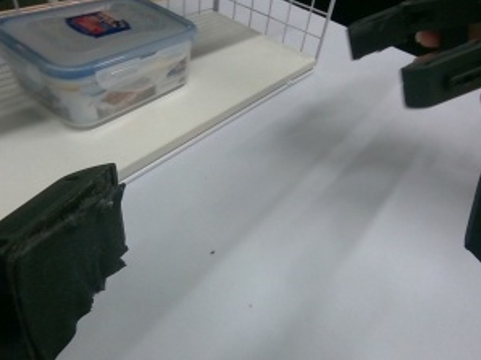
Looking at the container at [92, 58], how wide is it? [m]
roughly 0.122 m
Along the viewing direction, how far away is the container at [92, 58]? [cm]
roughly 21.8 cm
